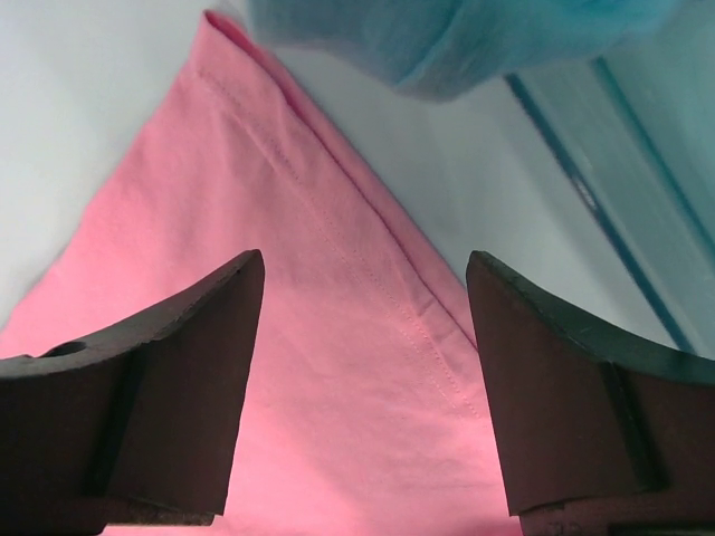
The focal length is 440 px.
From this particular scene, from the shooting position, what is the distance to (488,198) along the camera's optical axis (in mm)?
180

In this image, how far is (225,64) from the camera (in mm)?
186

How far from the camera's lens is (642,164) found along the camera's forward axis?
16.0cm

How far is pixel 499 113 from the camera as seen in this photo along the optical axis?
0.171m

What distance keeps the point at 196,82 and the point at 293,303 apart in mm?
110

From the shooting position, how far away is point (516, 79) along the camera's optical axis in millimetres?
163

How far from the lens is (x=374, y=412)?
208 millimetres

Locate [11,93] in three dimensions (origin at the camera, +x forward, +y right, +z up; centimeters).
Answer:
(22.5, -18.6, 8.0)

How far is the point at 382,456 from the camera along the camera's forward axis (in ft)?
0.697

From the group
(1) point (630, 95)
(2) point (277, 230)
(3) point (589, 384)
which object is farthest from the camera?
(2) point (277, 230)

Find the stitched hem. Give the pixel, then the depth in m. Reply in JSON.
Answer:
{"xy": [369, 279], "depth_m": 0.195}

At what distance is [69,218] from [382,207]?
0.590 feet

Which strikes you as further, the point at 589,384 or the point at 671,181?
the point at 671,181

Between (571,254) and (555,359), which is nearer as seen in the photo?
(555,359)

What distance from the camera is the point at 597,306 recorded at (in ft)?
0.581

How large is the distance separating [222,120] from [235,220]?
45mm

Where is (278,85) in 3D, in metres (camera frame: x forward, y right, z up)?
(0.184, -0.035, 0.070)

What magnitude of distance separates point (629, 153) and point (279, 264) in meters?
0.155
